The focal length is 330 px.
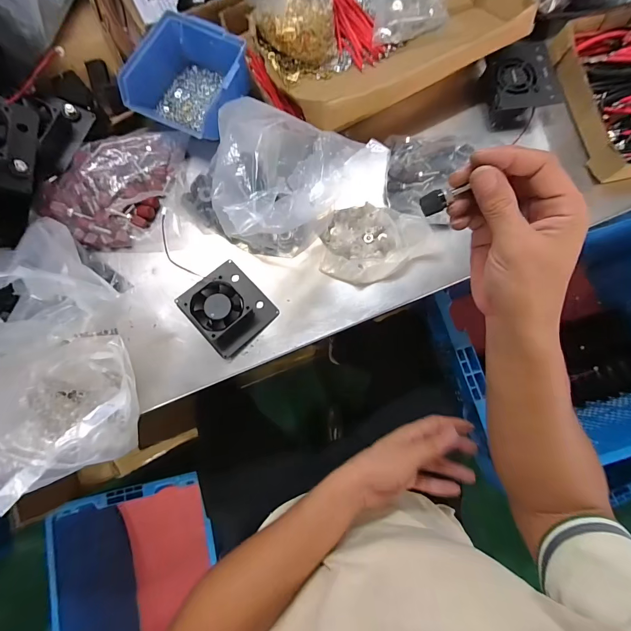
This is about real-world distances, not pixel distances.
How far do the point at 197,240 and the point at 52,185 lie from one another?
0.194m

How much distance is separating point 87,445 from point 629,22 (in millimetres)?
894

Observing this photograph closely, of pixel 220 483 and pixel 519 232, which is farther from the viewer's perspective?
pixel 220 483

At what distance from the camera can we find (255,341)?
40.4 centimetres

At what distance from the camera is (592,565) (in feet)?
0.865

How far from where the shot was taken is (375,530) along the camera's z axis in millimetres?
400

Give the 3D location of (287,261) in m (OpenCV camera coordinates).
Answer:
(-0.038, -0.074, 0.444)

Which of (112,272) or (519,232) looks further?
(112,272)

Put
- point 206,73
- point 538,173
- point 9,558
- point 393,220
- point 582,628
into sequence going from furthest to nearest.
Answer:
point 9,558 → point 206,73 → point 393,220 → point 582,628 → point 538,173

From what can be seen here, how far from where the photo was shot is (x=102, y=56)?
1.410 ft

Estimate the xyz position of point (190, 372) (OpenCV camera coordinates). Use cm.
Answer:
(-15.3, 7.1, 40.2)

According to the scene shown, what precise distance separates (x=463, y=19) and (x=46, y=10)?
52.9cm

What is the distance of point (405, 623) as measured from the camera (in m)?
0.280

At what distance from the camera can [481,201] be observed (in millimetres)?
221

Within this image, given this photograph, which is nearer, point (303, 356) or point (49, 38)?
point (49, 38)

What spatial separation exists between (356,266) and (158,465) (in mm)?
824

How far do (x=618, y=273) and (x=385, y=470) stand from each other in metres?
0.866

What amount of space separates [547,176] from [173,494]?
1.381 metres

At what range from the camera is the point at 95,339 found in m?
0.381

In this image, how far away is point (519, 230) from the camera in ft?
0.701

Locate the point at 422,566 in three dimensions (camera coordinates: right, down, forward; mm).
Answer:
(106, 247, 322)

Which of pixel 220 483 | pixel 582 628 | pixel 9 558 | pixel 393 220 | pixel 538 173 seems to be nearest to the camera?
pixel 538 173

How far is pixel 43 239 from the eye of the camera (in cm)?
31.4
